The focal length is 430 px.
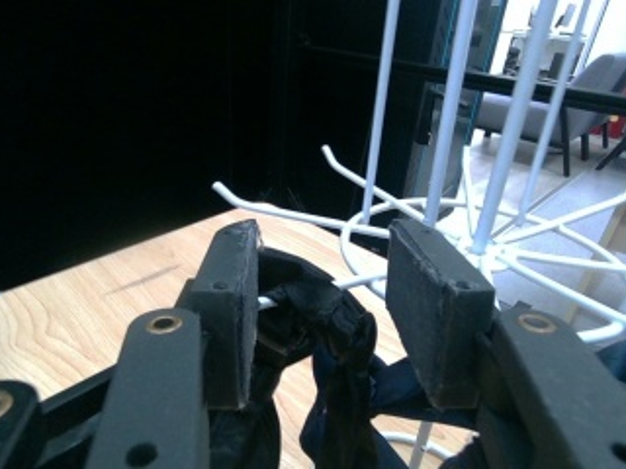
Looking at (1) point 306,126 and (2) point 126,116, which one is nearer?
(2) point 126,116

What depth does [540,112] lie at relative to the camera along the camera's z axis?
277.1cm

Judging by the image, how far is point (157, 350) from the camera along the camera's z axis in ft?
0.20

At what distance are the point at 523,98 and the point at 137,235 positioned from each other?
1229 mm

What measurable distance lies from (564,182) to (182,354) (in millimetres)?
3093

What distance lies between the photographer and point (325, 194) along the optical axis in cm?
152.4

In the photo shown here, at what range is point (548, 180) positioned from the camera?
9.009ft

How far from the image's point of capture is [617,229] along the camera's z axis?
50.17 inches

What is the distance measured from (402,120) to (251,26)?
1.803 ft

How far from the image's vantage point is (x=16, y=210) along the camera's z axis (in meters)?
0.93

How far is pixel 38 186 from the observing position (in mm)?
953

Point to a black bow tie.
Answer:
(321, 315)

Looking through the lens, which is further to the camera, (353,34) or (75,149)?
(353,34)

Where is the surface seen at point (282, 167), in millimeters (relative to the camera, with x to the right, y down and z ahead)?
(-108, -236, 1486)

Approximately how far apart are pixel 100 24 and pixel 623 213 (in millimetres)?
1462

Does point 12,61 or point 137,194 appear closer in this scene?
point 12,61

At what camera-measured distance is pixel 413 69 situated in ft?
3.75

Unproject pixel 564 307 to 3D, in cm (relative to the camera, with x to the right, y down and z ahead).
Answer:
(90.2, 26.4, 157.2)
